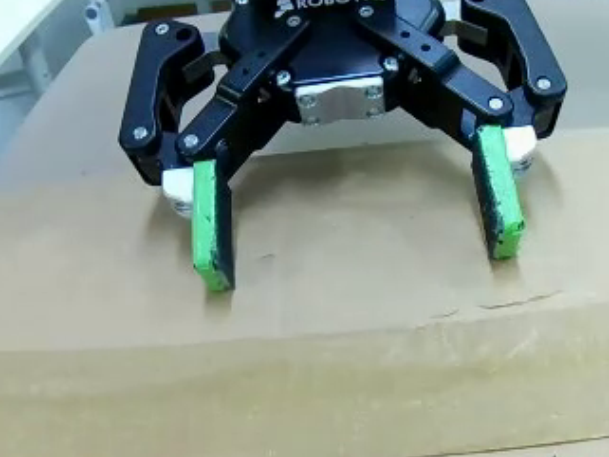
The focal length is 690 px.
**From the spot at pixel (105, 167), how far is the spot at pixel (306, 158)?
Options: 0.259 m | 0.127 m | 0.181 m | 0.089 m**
0.259 m

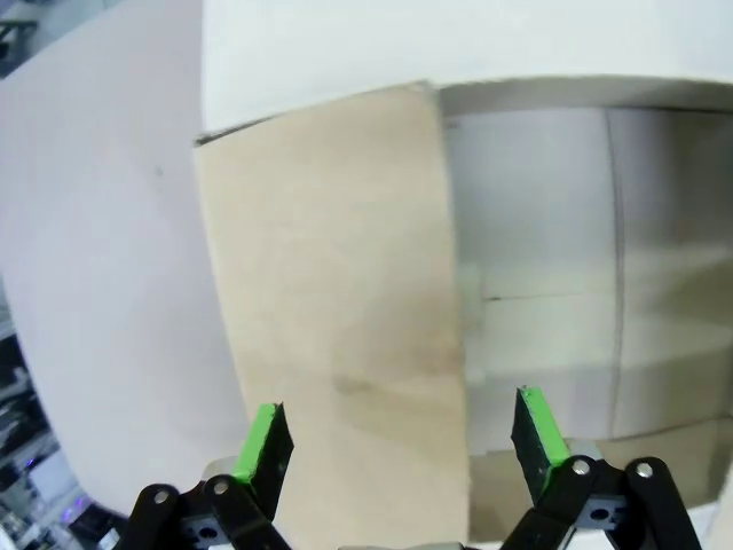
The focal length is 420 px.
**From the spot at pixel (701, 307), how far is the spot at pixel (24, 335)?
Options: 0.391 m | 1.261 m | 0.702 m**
0.702 m

